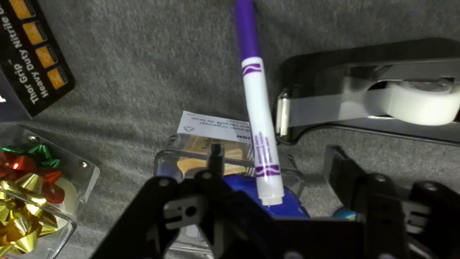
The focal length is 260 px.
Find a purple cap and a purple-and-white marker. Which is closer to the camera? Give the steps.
Purple cap: pixel (245, 13), depth: about 18.9 cm
Purple-and-white marker: pixel (270, 191), depth: about 16.8 cm
Compare the depths: 16.8 < 18.9
Closer to the camera: purple-and-white marker
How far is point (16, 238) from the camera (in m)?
0.213
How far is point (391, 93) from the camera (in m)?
0.166
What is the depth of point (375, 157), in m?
0.260
